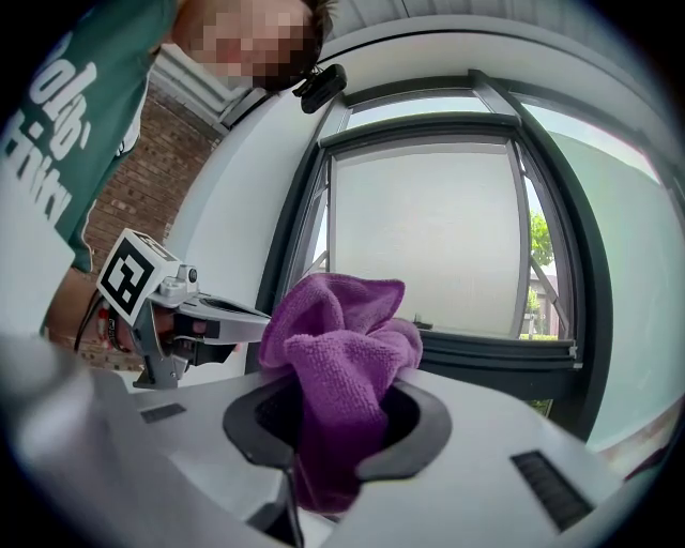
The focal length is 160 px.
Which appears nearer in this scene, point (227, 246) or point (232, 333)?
point (232, 333)

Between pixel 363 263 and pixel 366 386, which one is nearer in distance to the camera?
pixel 366 386

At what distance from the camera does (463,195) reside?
478 mm

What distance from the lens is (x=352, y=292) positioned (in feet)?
0.332

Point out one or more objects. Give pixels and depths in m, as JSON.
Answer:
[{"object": "bunched purple cloth", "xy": [343, 336], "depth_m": 0.077}]

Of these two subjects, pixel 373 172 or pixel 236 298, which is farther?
pixel 373 172

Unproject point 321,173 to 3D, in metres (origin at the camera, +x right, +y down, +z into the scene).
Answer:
(-0.086, -0.436, 0.609)

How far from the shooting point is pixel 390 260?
608 millimetres

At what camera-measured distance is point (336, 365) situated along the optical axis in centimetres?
6.7

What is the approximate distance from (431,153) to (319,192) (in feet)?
1.640

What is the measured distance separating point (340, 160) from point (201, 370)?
0.967 meters

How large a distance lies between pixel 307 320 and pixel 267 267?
480 millimetres

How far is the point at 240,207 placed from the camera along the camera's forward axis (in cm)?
40.7

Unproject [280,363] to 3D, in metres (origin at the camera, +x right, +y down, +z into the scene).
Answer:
(-0.036, 0.050, 0.085)

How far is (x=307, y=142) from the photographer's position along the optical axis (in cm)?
61.0

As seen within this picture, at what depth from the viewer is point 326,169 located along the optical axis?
64.6 centimetres

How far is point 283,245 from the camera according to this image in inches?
20.69
